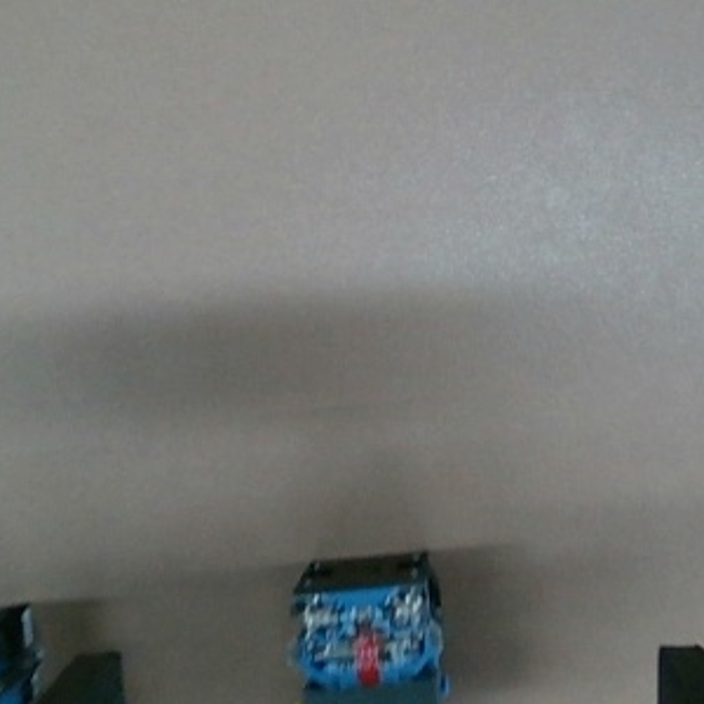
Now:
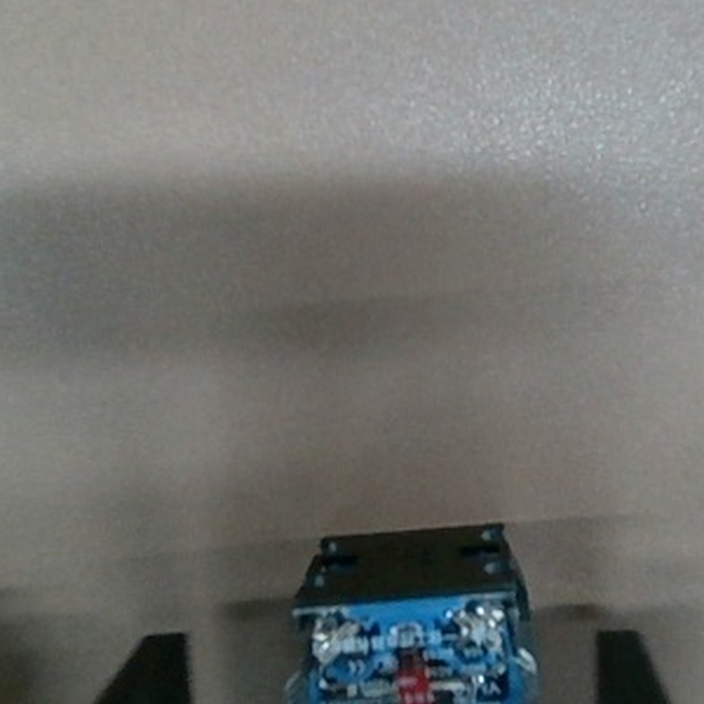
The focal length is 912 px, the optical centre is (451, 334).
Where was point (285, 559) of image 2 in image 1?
[285, 575]
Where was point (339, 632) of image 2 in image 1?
[320, 611]
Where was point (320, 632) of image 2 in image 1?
[308, 612]
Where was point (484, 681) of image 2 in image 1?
[409, 642]
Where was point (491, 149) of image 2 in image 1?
[416, 310]
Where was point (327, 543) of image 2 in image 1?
[313, 564]
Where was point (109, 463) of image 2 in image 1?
[172, 512]
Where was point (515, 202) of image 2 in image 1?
[431, 343]
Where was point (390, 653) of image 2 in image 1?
[351, 624]
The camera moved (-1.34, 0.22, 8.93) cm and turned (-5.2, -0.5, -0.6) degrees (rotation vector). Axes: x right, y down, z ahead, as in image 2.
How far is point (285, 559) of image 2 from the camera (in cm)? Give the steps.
Match in image 1: (285, 575)
Lens distortion: small
Corrected for the turn = (285, 575) rotated by (5.2, 0.5, 0.6) degrees = (294, 486)
Shift in y = 486 - 559 = -73 px
Pixels from centre = 486 - 334 = 152 px
Depth = (focal length * move down - pixels from centre * move ahead) / shift = (912 * 0.22 - 152 * 8.93) / (-73) = (200.64 - 1357.36) / (-73) = -1156.72 / (-73) = 15.8 cm
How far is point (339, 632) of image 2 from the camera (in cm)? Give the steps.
Match in image 1: (320, 611)
Lens distortion: small
Corrected for the turn = (320, 611) rotated by (5.2, 0.5, 0.6) degrees = (329, 521)
Shift in y = 521 - 632 = -111 px
Pixels from centre = 521 - 334 = 187 px
Depth = (focal length * move down - pixels from centre * move ahead) / shift = (912 * 0.22 - 187 * 8.93) / (-111) = (200.64 - 1669.91) / (-111) = -1469.27 / (-111) = 13.2 cm
